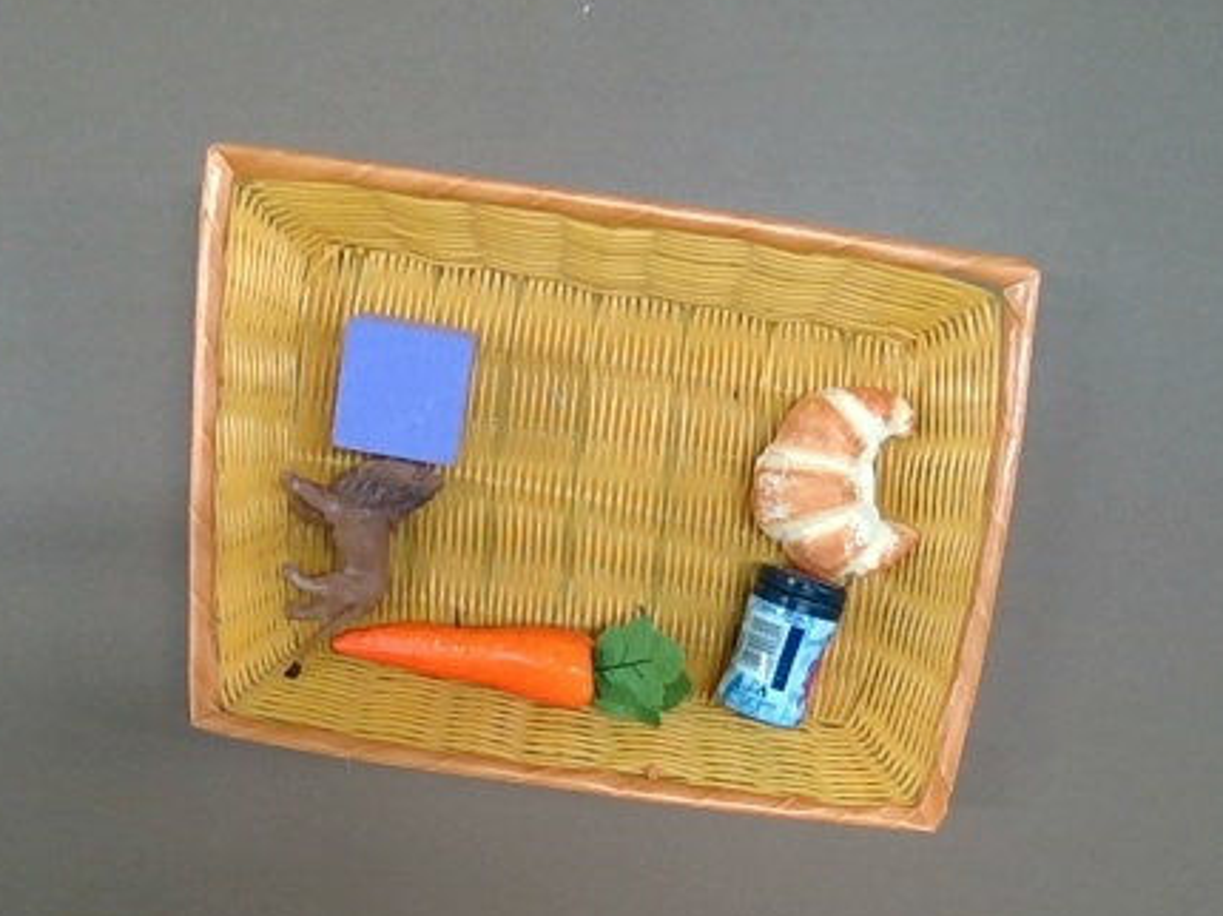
Measure the width of the yellow basket from the image. Give it in metres.

0.394 m

